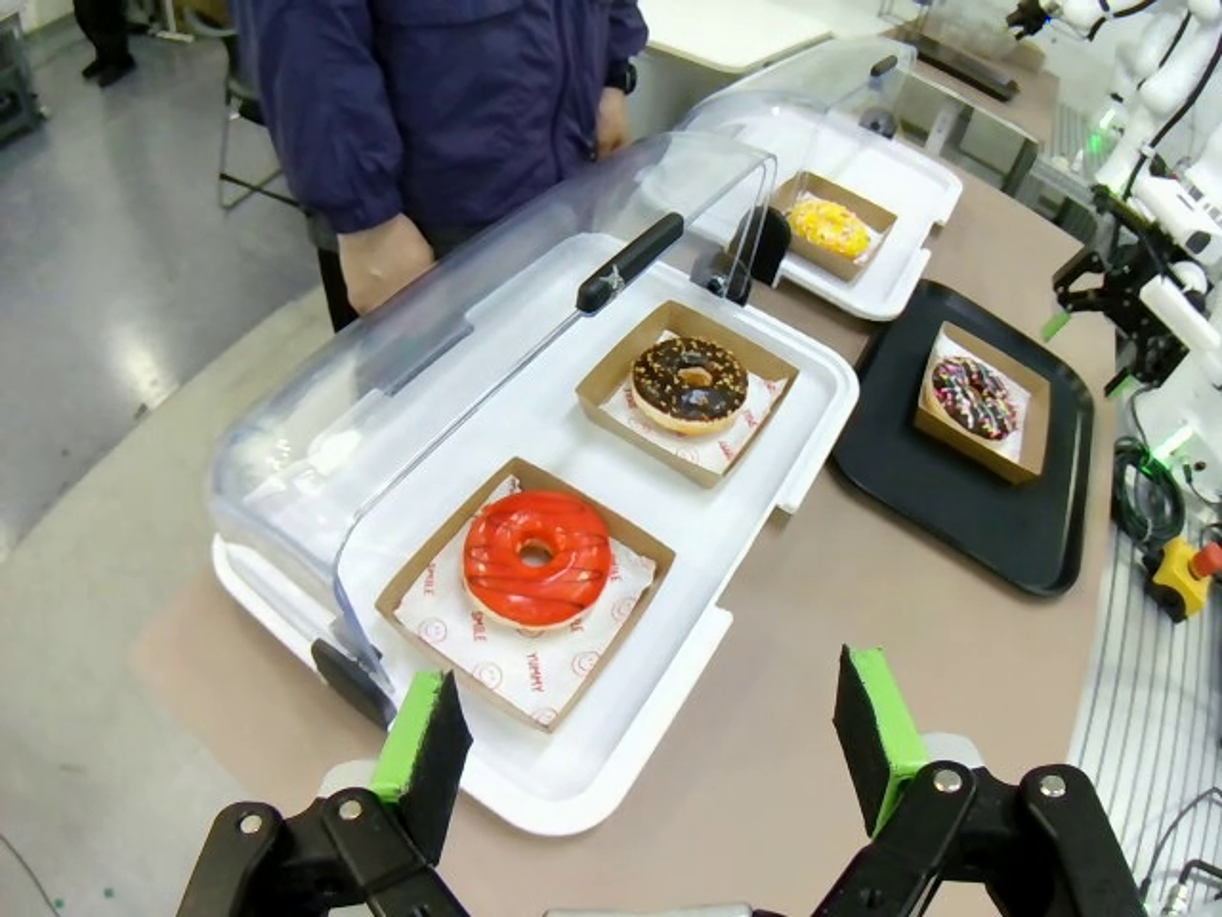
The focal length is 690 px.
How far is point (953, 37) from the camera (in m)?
1.342
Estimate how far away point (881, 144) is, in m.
0.872
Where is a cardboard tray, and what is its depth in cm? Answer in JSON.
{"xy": [673, 316], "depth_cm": 58.7}
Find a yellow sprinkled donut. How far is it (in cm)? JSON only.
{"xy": [825, 224], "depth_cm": 69.1}
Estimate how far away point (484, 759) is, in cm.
36.7
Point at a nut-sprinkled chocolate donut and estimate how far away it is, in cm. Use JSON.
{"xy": [690, 383], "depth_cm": 54.2}
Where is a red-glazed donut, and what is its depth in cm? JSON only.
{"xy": [531, 597], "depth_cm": 41.1}
